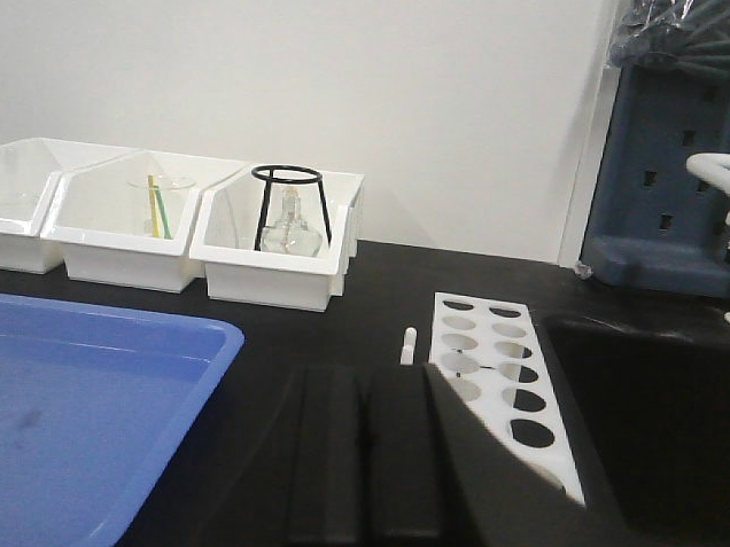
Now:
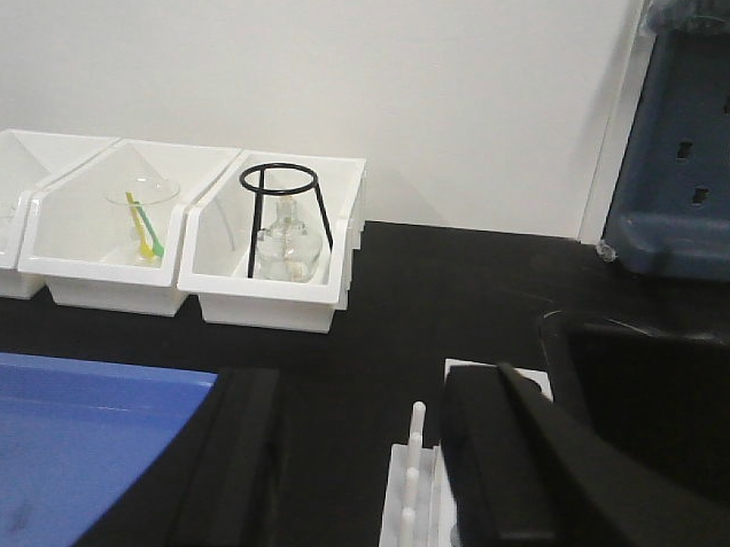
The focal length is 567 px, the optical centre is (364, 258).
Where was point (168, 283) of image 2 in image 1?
[180, 253]
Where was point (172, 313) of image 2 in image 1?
[179, 290]
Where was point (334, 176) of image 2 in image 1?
[334, 187]
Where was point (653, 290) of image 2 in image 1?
[626, 300]
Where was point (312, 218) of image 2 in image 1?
[313, 216]
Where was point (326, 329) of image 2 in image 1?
[322, 308]
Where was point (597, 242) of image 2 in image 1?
[574, 264]
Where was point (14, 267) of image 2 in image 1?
[36, 235]
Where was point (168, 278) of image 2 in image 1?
[180, 247]
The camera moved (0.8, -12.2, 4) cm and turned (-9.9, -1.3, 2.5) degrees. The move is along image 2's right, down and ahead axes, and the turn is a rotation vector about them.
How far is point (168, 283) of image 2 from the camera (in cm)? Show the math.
Match in image 1: (180, 253)
Lens distortion: small
Corrected for the turn = (180, 253) rotated by (9.9, 1.3, -2.5) degrees = (189, 162)
Disparity in y = 162 − 283 = -121 px
Pixels from centre = 162 − 258 = -96 px
Depth = (focal length × move down − pixels from centre × move ahead) ÷ disparity = (567 × (-12.2) − (-96) × 4) ÷ (-121) = (-6917.4 − (-384)) ÷ (-121) = -6533.4 ÷ (-121) = 54.0 cm
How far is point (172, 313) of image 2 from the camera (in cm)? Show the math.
Match in image 1: (179, 290)
Lens distortion: small
Corrected for the turn = (179, 290) rotated by (9.9, 1.3, -2.5) degrees = (192, 200)
Disparity in y = 200 − 313 = -113 px
Pixels from centre = 200 − 258 = -58 px
Depth = (focal length × move down − pixels from centre × move ahead) ÷ disparity = (567 × (-12.2) − (-58) × 4) ÷ (-113) = (-6917.4 − (-232)) ÷ (-113) = -6685.4 ÷ (-113) = 59.2 cm
